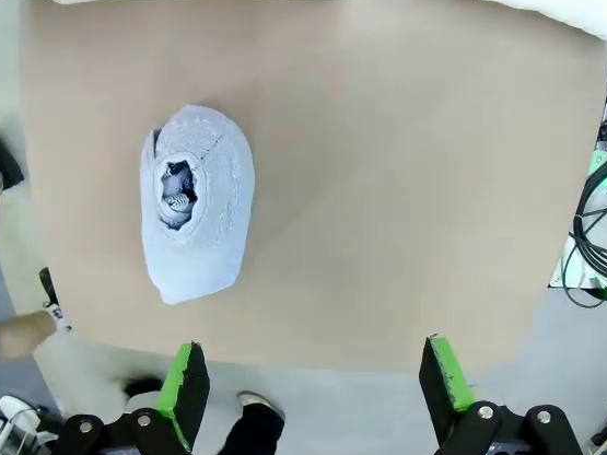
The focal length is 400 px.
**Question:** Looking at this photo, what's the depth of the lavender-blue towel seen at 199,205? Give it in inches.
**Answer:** 6.6 in

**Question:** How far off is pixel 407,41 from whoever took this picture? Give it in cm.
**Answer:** 30.0 cm

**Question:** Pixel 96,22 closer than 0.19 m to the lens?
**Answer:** no

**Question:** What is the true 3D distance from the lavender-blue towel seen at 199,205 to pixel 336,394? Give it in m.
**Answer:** 1.779 m

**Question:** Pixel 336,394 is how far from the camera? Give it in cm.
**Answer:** 174.8 cm

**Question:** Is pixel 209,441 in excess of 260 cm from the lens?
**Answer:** no

